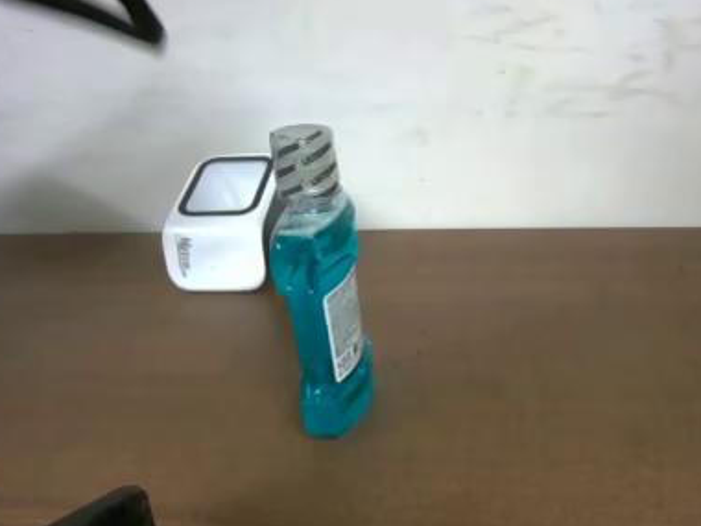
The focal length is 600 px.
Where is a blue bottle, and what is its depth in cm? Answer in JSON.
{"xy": [312, 246], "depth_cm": 29.8}
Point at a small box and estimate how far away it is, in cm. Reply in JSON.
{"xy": [222, 216], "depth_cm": 51.6}
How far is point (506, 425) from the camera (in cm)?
36.2
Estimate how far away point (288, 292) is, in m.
0.312
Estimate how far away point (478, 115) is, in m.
0.581
